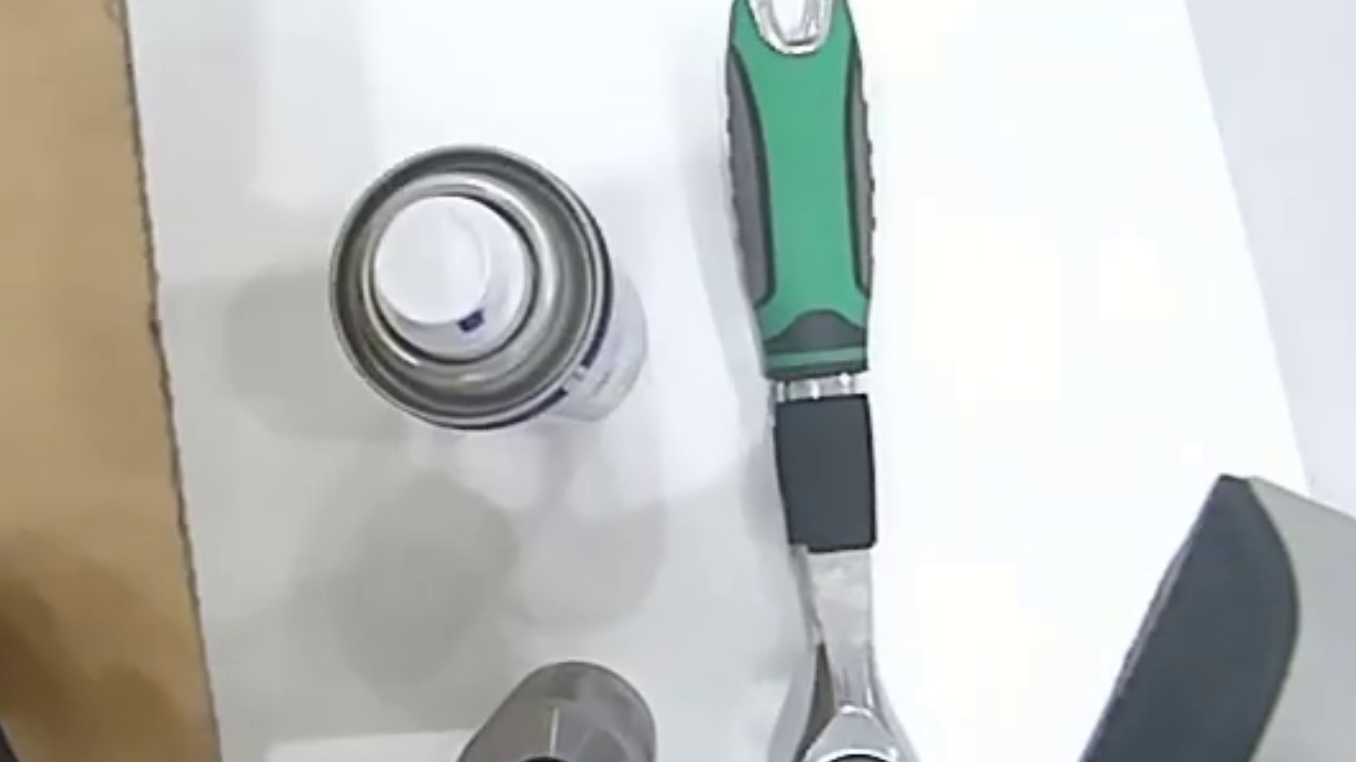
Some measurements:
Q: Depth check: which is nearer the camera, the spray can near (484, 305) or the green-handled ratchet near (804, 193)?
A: The spray can is the nearer one.
